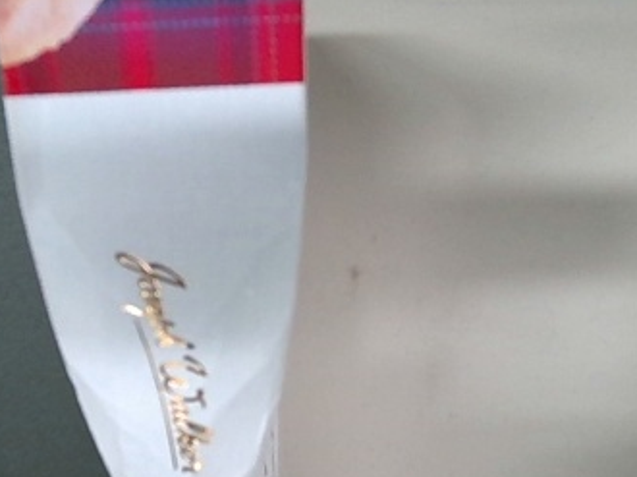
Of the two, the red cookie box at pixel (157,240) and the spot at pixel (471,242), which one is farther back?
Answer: the spot at pixel (471,242)
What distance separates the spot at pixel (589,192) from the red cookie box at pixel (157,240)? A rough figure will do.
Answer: 17 cm
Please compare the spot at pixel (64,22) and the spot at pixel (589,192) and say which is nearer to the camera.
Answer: the spot at pixel (64,22)
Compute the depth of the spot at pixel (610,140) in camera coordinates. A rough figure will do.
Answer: 24 cm
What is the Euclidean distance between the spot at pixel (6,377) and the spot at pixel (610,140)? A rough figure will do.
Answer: 21 cm
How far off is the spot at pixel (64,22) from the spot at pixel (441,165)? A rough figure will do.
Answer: 16 cm
